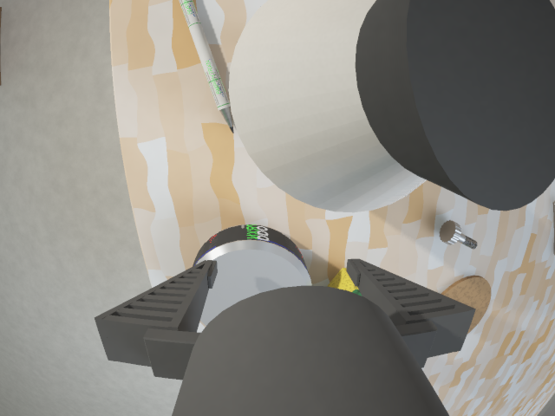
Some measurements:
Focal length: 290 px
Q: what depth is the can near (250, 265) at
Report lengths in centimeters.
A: 17.8
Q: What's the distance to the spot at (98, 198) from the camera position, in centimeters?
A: 100.7
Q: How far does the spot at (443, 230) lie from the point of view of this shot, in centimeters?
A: 21.8
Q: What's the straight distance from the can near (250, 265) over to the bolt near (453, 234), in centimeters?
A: 16.0
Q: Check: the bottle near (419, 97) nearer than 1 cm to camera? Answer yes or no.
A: no
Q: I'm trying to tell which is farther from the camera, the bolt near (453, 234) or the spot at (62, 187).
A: spot at (62, 187)
